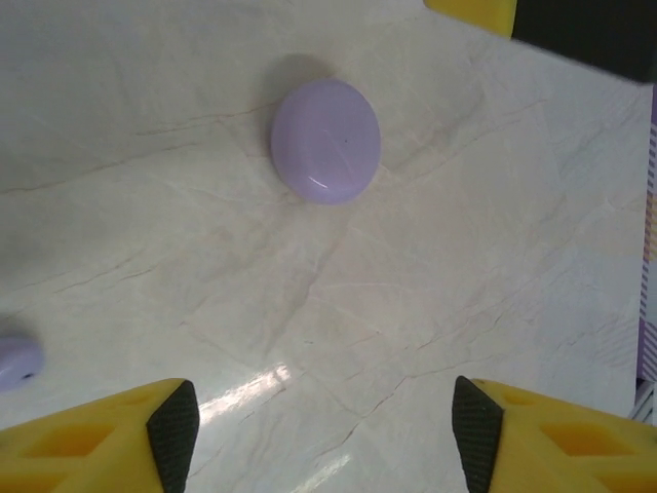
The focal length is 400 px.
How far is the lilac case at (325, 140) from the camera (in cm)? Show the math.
True size ≈ 4.8 cm
Endpoints: (325, 78), (325, 203)
Size in pixels = 203 - 78 = 125 px
Depth = focal length * true size / size in pixels = 400 * 4.8 / 125 = 15.4 cm
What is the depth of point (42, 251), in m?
0.120
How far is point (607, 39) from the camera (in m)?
0.092
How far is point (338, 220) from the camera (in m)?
0.186
